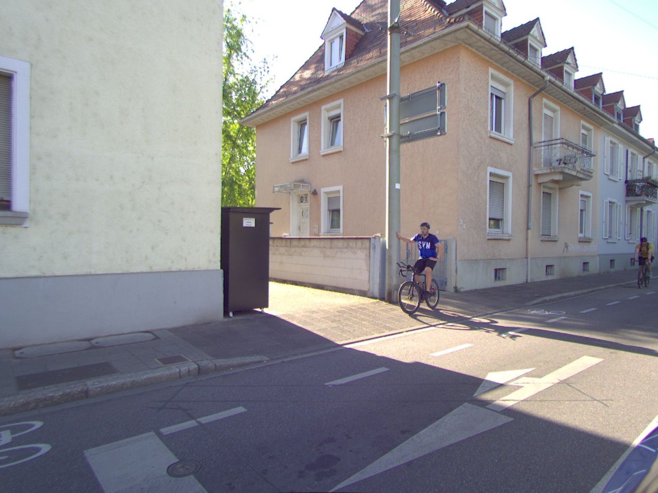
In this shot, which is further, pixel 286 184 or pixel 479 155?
pixel 286 184

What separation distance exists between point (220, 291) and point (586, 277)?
15.8 m

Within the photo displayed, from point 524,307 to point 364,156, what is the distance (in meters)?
7.60

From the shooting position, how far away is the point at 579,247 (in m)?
18.7

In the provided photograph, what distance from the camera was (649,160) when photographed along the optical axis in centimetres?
2622

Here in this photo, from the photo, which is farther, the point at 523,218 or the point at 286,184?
the point at 286,184

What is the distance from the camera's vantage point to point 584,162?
1596 centimetres

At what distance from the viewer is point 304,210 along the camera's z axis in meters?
18.4

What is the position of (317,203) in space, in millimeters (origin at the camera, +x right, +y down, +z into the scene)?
(-490, -1756, 17130)

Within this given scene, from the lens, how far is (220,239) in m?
7.17

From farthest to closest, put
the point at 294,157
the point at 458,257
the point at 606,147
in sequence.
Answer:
the point at 606,147 → the point at 294,157 → the point at 458,257

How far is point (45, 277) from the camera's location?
215 inches

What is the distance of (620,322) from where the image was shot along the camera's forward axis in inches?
319

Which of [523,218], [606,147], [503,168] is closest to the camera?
[503,168]

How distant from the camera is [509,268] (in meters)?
14.2

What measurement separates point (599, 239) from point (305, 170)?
14964 millimetres

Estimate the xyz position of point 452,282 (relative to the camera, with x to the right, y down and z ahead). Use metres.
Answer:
(3.63, 1.02, 12.06)

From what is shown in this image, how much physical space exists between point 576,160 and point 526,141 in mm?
2306

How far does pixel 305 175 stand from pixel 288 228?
2.58 metres

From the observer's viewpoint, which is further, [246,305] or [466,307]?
[466,307]

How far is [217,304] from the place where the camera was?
280 inches

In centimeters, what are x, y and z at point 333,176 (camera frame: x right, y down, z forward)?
(16, -270, 1638)

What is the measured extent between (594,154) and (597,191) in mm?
1734
